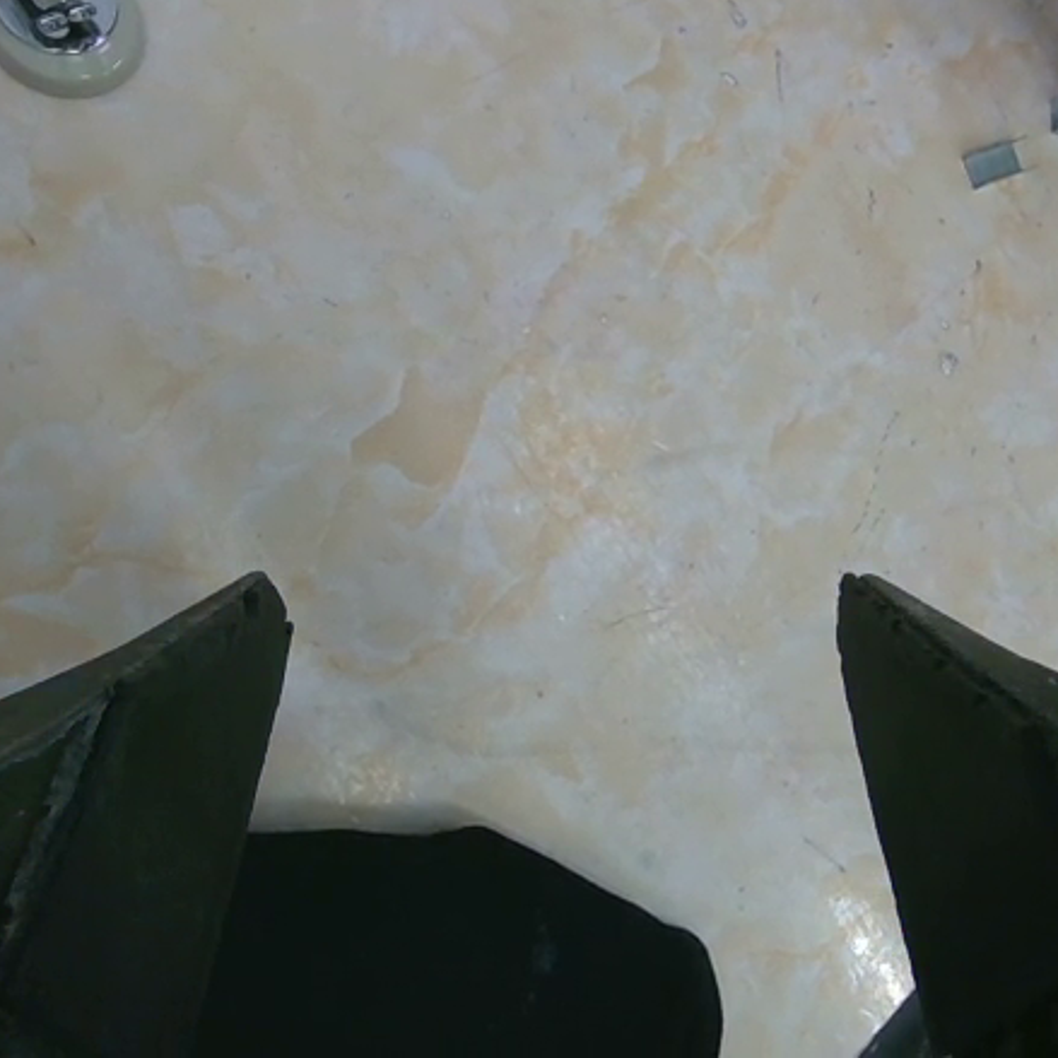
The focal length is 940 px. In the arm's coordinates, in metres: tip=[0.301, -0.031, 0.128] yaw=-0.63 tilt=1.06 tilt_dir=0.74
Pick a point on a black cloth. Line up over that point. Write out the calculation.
Black cloth: at (369, 943)
Going straight down, the gripper lands at: (424, 613)
Gap right in the image ≈ -0.014 m
Gap up in the image ≈ -0.081 m
Image right, in the arm's axes = (cos(yaw), sin(yaw)) = (cos(-0.63), sin(-0.63)) = (0.808, -0.589)
Image up, in the arm's axes = (-sin(yaw), cos(yaw)) = (0.589, 0.808)
Move = gap right × image right + gap up × image up = -0.014 × (0.808, -0.589) + (-0.081) × (0.589, 0.808) = (-0.059, -0.057) m
New position = tip + move = (0.301, -0.031) + (-0.059, -0.057) = (0.242, -0.088) m
Distance to move = √((-0.059)² + (-0.057)²) = 0.082 m
Already lined up (within 0.02 m)? 0.082 ≥ 0.02, so no
